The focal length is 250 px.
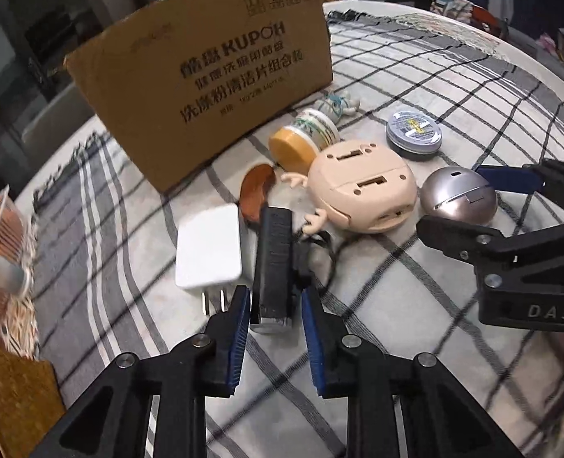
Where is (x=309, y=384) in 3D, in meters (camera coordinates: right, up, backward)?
(0.015, -0.084, -0.118)

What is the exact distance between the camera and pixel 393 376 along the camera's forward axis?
62mm

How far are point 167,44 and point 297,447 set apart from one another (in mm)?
262

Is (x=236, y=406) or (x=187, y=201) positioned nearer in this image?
(x=236, y=406)

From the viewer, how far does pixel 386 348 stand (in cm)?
12.0

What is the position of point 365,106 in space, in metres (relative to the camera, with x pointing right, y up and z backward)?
(0.087, 0.127, -0.230)

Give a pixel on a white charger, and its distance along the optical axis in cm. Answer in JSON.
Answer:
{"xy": [211, 256], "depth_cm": 14.6}

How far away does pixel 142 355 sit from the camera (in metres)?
0.140

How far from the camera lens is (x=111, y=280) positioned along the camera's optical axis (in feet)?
0.585

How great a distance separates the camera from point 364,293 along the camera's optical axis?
139mm

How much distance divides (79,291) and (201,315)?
146 mm

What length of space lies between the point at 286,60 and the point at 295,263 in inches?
7.40

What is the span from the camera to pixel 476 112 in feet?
0.669

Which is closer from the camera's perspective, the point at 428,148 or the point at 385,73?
the point at 428,148

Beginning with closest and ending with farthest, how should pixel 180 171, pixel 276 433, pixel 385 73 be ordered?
pixel 276 433, pixel 180 171, pixel 385 73

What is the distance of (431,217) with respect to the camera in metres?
0.119

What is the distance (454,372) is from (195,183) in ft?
0.795

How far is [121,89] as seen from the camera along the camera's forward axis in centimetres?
12.7
